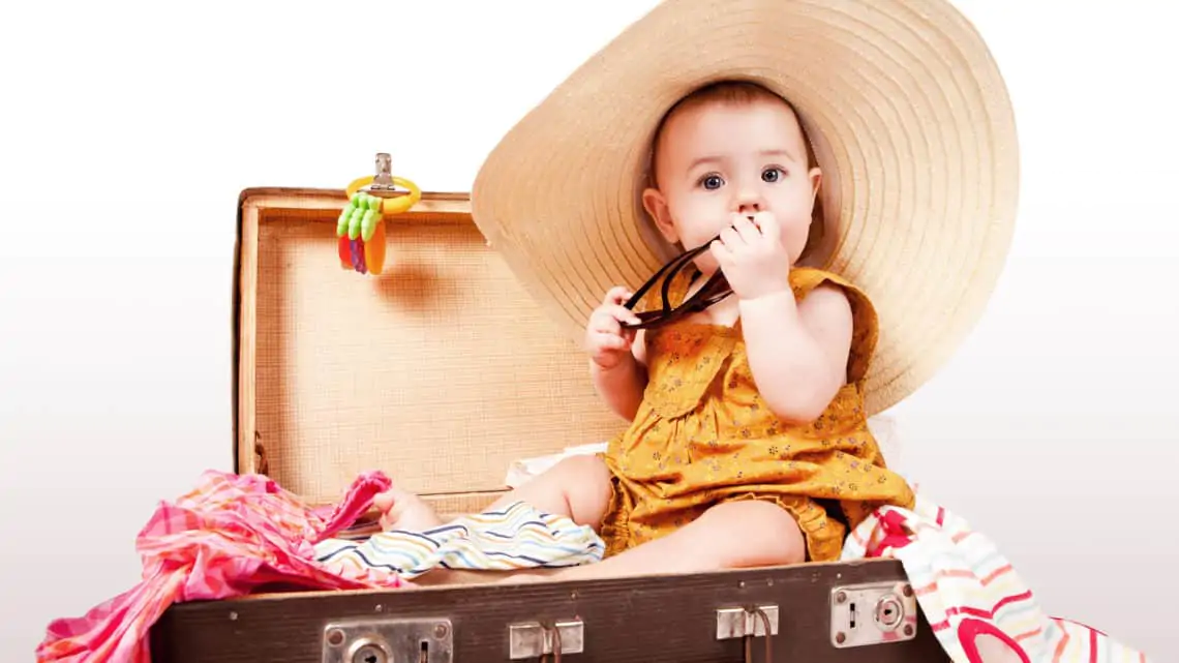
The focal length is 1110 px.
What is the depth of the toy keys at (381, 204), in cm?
148.4
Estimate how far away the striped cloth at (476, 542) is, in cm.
108.1
